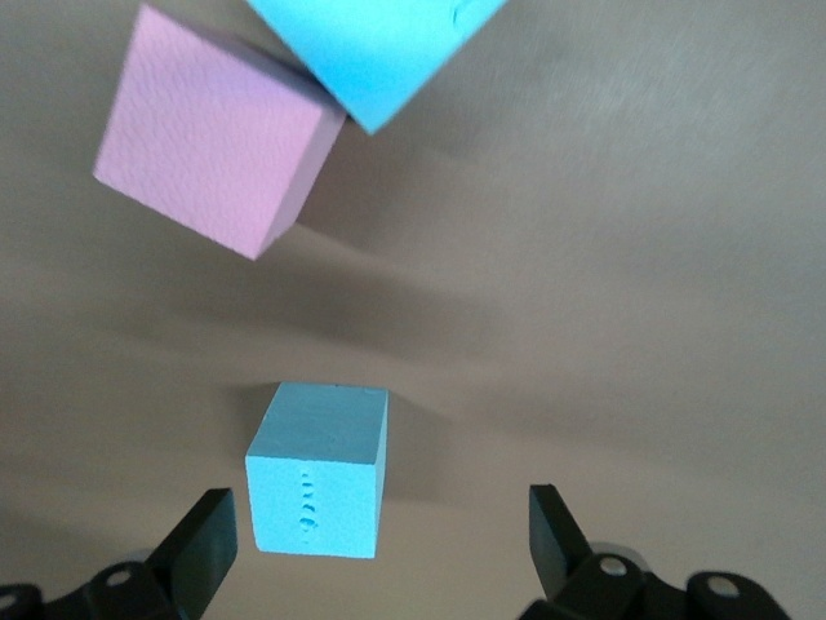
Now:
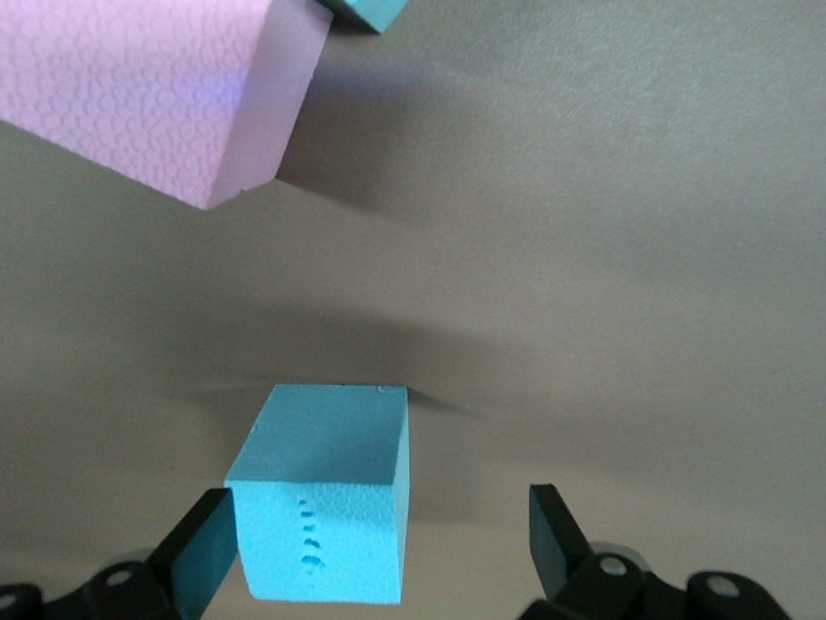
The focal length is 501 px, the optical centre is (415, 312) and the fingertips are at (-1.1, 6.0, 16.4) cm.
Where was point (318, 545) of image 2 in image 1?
[313, 509]
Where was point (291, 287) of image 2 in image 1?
[300, 307]
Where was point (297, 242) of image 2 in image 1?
[308, 271]
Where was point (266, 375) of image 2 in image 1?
[274, 375]
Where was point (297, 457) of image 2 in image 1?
[300, 440]
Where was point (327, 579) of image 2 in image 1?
[318, 537]
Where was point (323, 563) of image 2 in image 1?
[316, 524]
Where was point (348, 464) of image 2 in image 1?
[340, 447]
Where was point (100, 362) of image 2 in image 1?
[139, 362]
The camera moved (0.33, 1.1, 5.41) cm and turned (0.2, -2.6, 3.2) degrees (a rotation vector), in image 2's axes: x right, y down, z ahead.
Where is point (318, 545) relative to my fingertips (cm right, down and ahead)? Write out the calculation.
Match in image 1: (313, 509)
Lens distortion: small
Corrected for the turn = (313, 509) rotated by (-0.2, 2.6, -3.2) degrees = (347, 514)
Parallax in y = 514 − 545 = -31 px
Pixels from centre = 514 − 312 = 202 px
Depth = (focal length × move down − pixels from centre × move ahead) / parallax = (501 × 1.1 − 202 × 5.41) / (-31) = (551.1 − 1092.82) / (-31) = -541.72 / (-31) = 17.5 cm
Right of the camera = (x − centre x) × depth / focal length = (318 − 415) × 17.5 / 501 = -3.4 cm
Down from the camera = (y − centre y) × depth / focal length = (545 − 312) × 17.5 / 501 = 8.1 cm
From the fingertips = (right, down, depth) − fingertips = (-3.4, 8.1, 17.5) − (-1.1, 6.0, 16.4) = (-2.3, 2.1, 1.1) cm
Between the fingers? no
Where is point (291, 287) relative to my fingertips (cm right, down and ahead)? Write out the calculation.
Match in image 1: (300, 307)
Lens distortion: small
Corrected for the turn = (300, 307) rotated by (-0.2, 2.6, -3.2) degrees = (324, 315)
Parallax in x = 324 − 291 = 33 px
Pixels from centre = 324 − 415 = -91 px
Depth = (focal length × move right − pixels from centre × move ahead) / parallax = (501 × 0.33 − (-91) × 5.41) / 33 = (165.33 − (-492.31)) / 33 = 657.64 / 33 = 19.9 cm
Right of the camera = (x − centre x) × depth / focal length = (291 − 415) × 19.9 / 501 = -4.9 cm
Down from the camera = (y − centre y) × depth / focal length = (287 − 312) × 19.9 / 501 = -1.0 cm
From the fingertips = (right, down, depth) − fingertips = (-4.9, -1.0, 19.9) − (-1.1, 6.0, 16.4) = (-3.8, -7.0, 3.5) cm
Between the fingers? no
